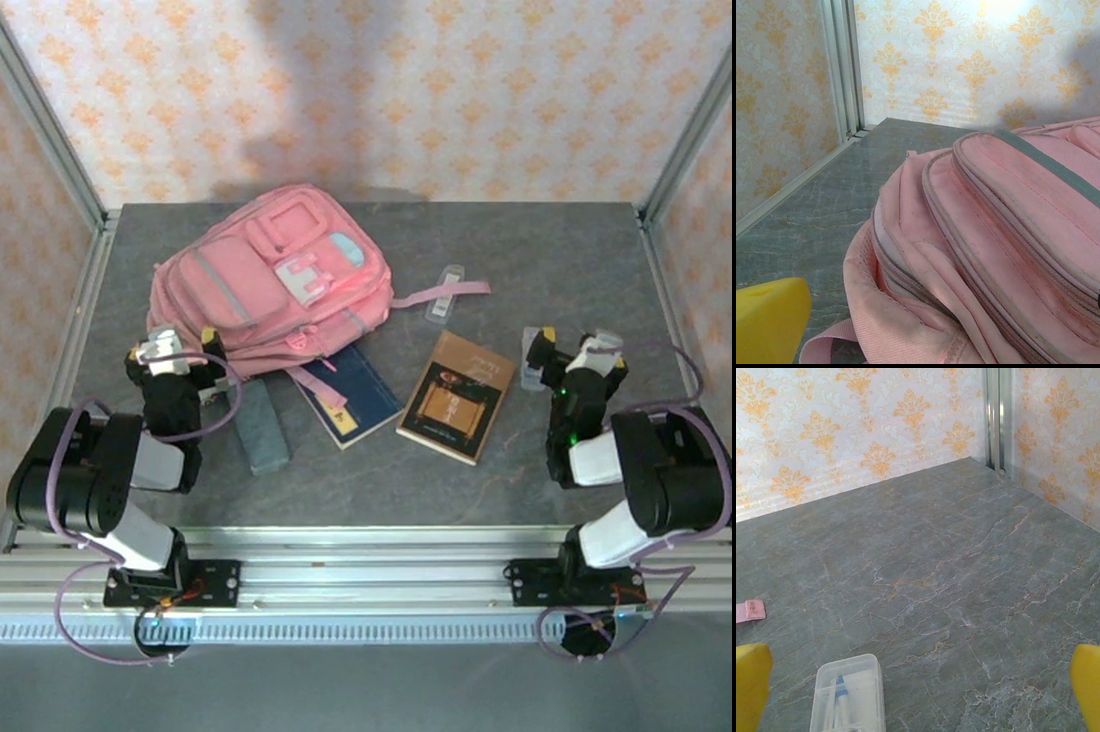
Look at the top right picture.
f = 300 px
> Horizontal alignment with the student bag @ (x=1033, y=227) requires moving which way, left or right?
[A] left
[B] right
[B] right
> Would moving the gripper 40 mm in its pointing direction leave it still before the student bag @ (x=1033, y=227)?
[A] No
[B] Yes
[B] Yes
